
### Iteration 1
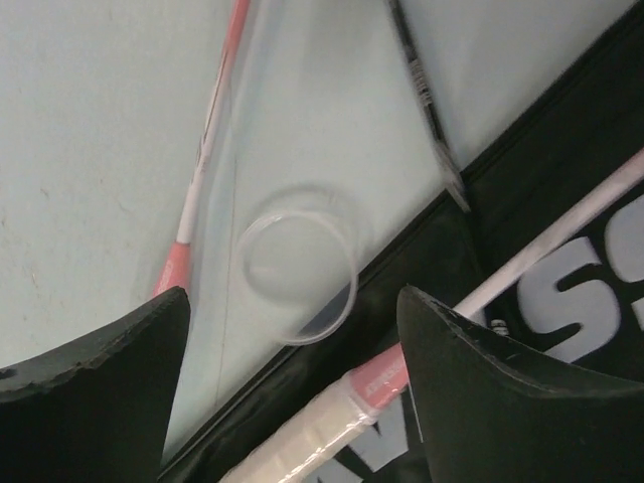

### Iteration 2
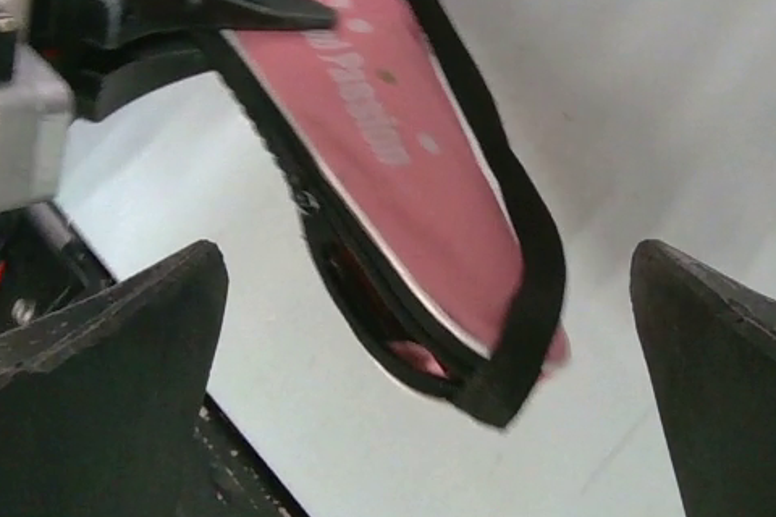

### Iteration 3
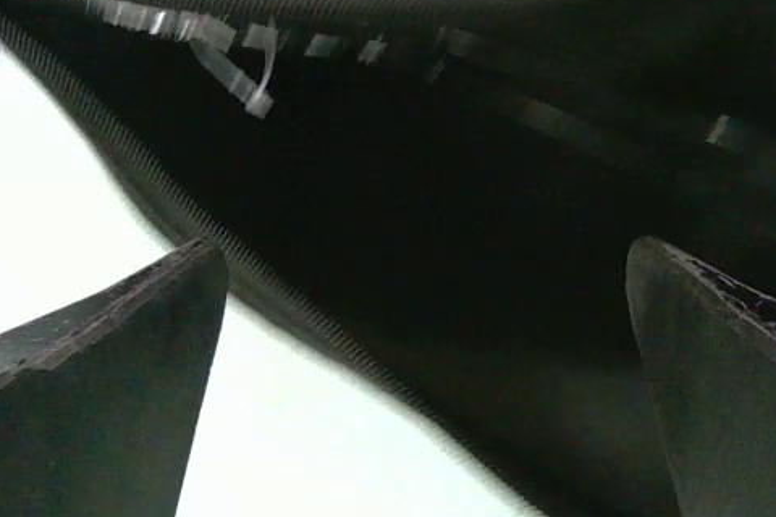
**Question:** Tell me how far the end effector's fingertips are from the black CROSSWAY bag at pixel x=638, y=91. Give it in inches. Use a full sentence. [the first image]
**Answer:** The black CROSSWAY bag at pixel x=638, y=91 is located 6.2 inches from the end effector's fingertips.

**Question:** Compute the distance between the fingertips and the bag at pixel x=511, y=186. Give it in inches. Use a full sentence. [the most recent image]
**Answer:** The straight-line distance between the gripper tips and the bag at pixel x=511, y=186 is 7.4 inches.

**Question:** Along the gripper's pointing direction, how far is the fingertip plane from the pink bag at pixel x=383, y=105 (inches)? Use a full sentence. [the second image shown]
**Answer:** Measured along the approach axis, the fingertips are short of the pink bag at pixel x=383, y=105 by 4.9 inches.

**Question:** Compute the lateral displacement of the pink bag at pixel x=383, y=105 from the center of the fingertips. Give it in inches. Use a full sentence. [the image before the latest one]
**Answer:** With respect to the gripper tips, the lateral displacement of the pink bag at pixel x=383, y=105 is 0.7 inches left.

